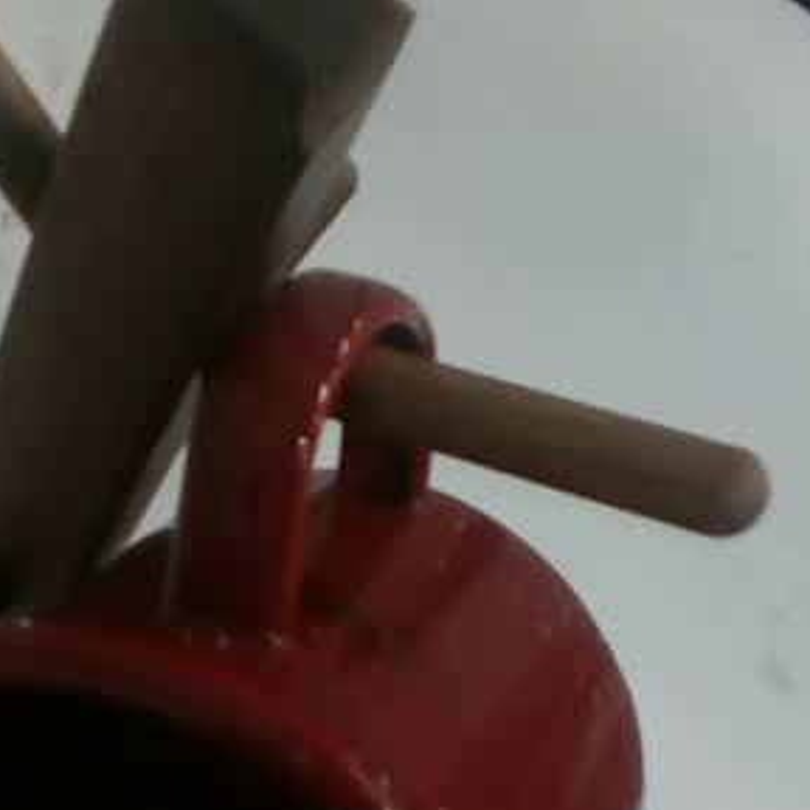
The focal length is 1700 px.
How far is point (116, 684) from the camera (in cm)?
17.3
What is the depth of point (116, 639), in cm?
17.5
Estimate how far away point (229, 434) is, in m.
0.180
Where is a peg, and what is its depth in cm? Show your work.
Position in the image: (569, 451)
Edge pixels: (352, 385), (766, 503)
Span in pixels = sqrt((766 - 352)^2 + (503 - 385)^2) = 430 px
Real span: about 4.5 cm
Depth = focal length * real span / span in pixels = 1700 * 4.5 / 430 = 17.8 cm
